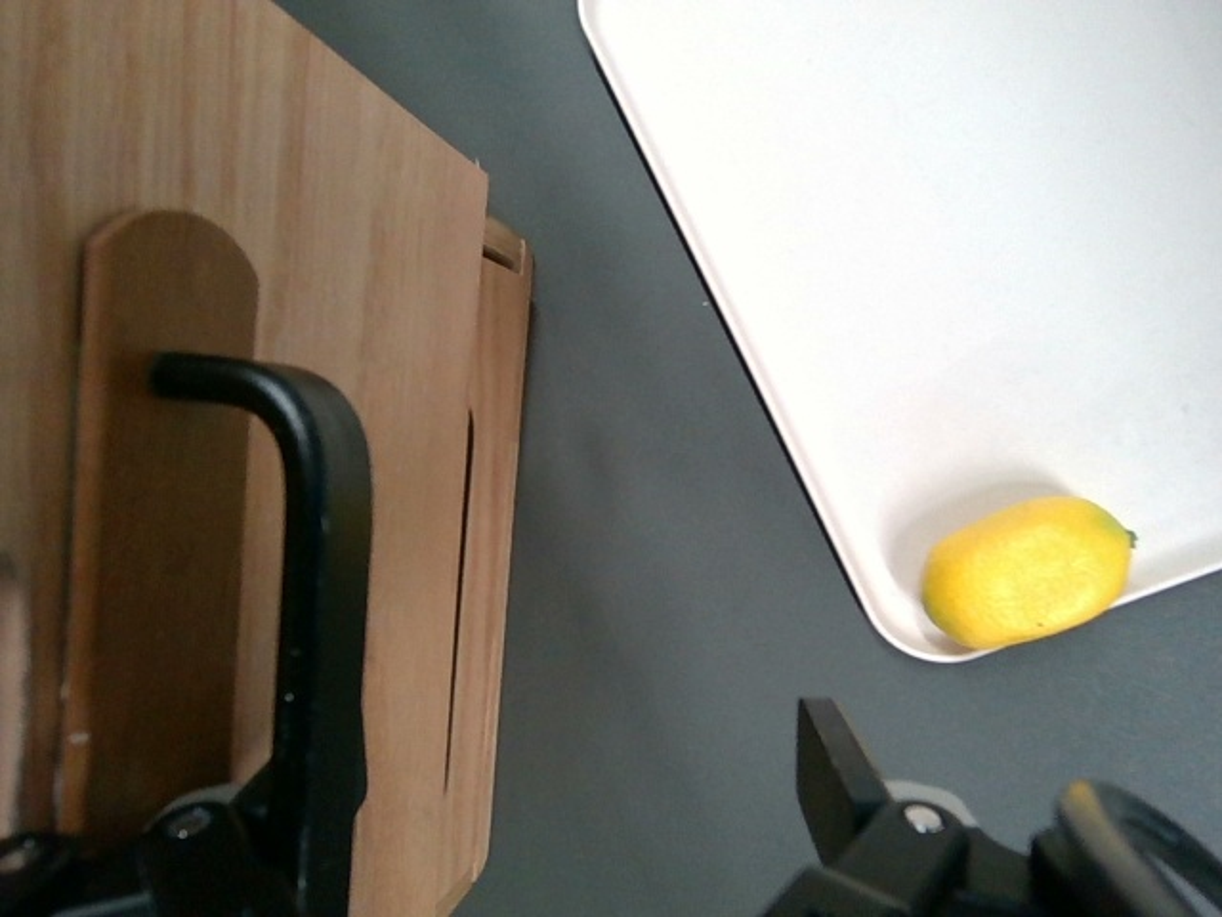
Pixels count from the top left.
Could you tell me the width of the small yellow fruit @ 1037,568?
I'd say 51 mm.
